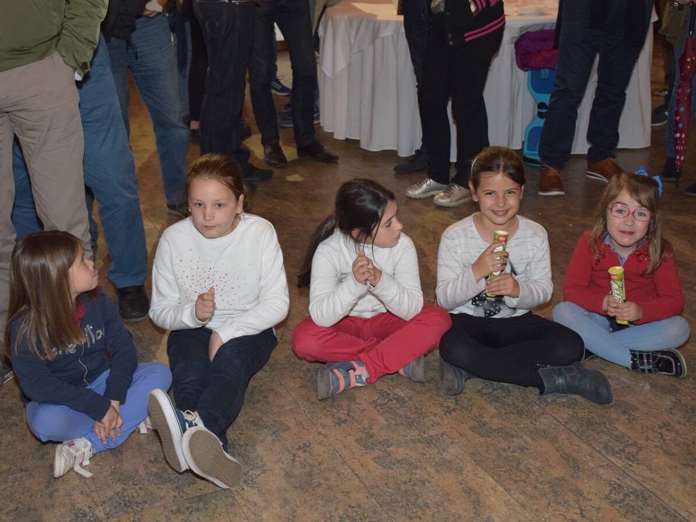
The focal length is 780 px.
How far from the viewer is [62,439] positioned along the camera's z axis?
87.3 inches

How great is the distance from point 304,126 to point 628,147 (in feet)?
6.74

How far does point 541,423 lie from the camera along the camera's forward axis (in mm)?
2377

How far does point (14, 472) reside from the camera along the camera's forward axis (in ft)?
7.23

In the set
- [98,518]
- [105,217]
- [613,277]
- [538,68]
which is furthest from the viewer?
[538,68]

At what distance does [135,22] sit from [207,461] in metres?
2.02

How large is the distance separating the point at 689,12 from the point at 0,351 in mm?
3552

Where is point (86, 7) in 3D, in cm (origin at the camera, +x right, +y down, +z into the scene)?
(-82, -80, 245)

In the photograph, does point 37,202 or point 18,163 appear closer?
point 37,202

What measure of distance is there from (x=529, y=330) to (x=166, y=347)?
1261 millimetres

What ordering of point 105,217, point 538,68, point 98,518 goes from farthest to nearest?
1. point 538,68
2. point 105,217
3. point 98,518

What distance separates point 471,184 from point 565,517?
115cm

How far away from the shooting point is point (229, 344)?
2.46m

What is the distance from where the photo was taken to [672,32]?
4081mm

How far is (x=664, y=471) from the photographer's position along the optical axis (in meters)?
2.15

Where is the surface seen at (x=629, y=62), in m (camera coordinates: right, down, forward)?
(1.51, -1.07, 4.26)

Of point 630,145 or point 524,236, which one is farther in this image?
point 630,145

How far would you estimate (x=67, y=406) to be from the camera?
2184mm

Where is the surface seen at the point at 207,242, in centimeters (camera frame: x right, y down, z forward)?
(-45, -6, 252)

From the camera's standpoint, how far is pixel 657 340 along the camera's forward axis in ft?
8.69

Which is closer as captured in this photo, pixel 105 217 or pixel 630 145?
pixel 105 217

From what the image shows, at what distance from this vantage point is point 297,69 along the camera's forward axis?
189 inches

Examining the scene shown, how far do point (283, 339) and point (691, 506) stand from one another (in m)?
1.47
